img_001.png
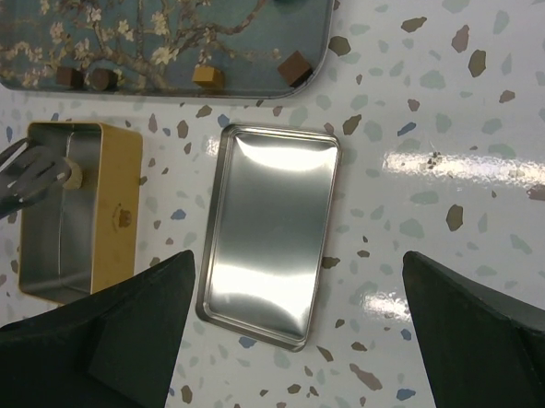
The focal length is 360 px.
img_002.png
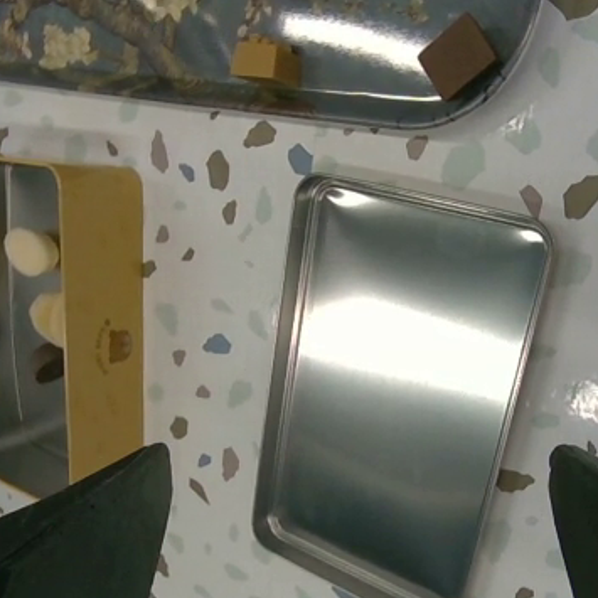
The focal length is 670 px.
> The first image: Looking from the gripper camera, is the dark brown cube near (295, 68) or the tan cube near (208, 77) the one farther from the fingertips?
the tan cube
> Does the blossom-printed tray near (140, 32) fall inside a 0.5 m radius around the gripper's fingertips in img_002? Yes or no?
yes
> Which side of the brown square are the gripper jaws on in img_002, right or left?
left
